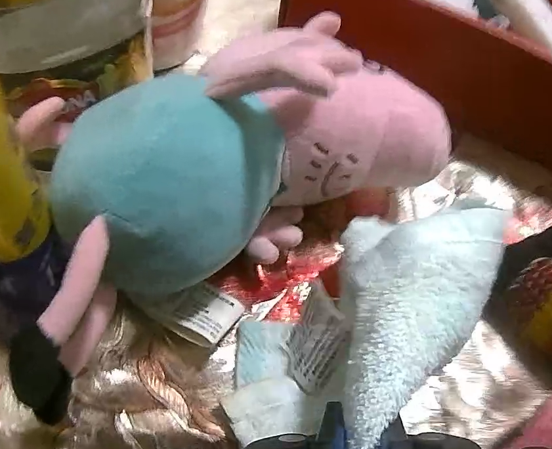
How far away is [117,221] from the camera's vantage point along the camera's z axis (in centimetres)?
13.7

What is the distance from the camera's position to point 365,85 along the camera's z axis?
180mm

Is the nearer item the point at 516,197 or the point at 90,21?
the point at 90,21

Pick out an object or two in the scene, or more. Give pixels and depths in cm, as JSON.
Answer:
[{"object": "light blue towel", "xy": [412, 307], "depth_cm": 14.1}]

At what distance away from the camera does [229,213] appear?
6.00 inches

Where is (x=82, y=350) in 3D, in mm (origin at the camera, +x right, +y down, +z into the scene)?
(-65, 39, 150)

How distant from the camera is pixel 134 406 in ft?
0.56

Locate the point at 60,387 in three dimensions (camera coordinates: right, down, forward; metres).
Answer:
(-0.071, 0.048, 0.140)

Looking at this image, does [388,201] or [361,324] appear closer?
[361,324]

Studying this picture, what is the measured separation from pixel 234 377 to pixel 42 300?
7.7 cm

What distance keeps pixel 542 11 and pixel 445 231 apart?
23.6 centimetres

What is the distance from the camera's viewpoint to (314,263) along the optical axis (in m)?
0.21

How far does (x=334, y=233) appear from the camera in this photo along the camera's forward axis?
217 mm

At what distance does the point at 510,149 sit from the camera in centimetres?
25.6

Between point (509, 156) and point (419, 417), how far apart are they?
0.16 m

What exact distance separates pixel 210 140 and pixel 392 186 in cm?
8.7

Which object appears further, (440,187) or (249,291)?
(440,187)

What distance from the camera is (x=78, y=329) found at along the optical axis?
15.0cm
